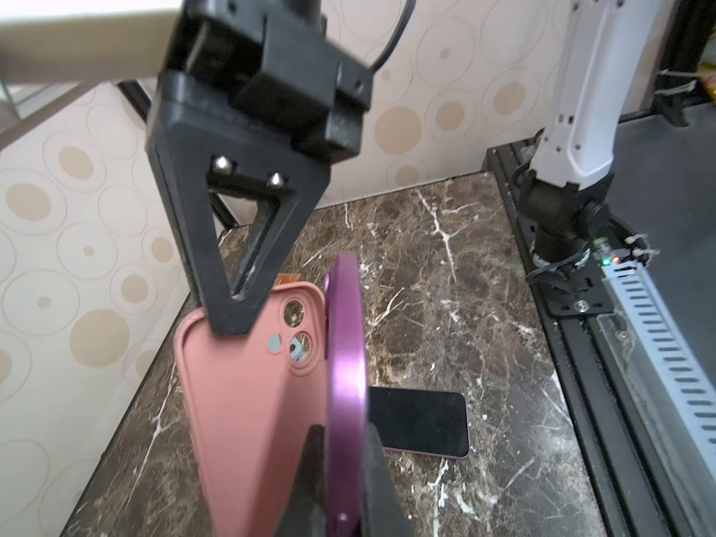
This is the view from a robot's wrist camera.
[request] closer one? pixel [11, 495] / the purple phone at [346, 348]
[reply] the purple phone at [346, 348]
[request] which is deeper pixel [570, 23] or pixel [330, 141]
[reply] pixel [570, 23]
[request] Of the two, pixel [458, 368] and pixel [549, 159], which one is farther back?
[reply] pixel [458, 368]
[request] Is pixel [248, 152] farther from the camera than pixel [435, 438]? True or false?
[reply] false
[request] In the actual world, pixel [435, 438] is how far from the purple phone at [346, 348]? Roughly is fine.
[reply] approx. 36 centimetres
[request] Could you work out the distance between pixel [330, 141] and pixel [549, 159]? Roughly is fine.
[reply] approx. 34 centimetres
